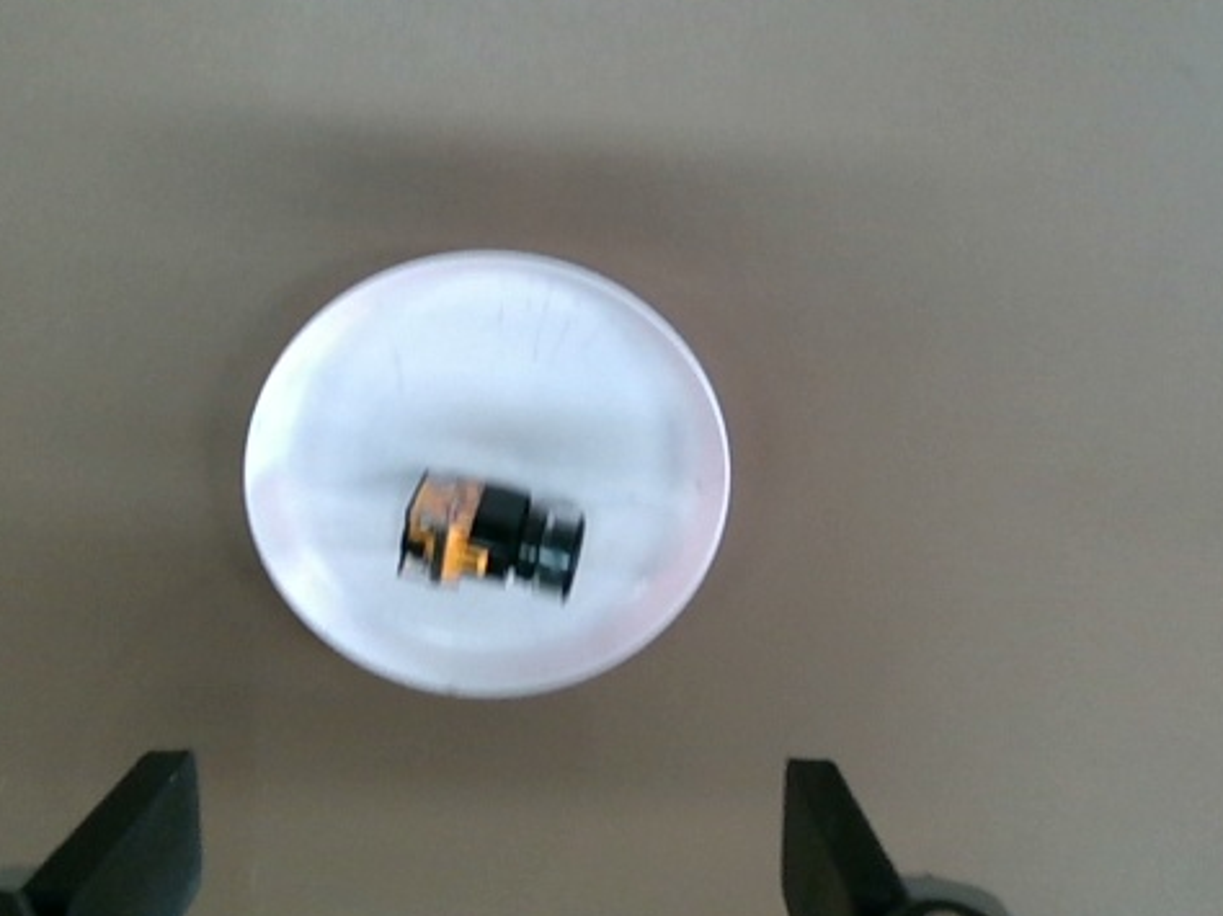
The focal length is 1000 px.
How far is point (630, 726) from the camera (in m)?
0.449
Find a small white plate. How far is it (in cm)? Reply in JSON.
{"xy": [517, 370], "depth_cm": 38.4}
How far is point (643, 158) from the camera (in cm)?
36.0
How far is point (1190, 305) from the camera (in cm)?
39.1
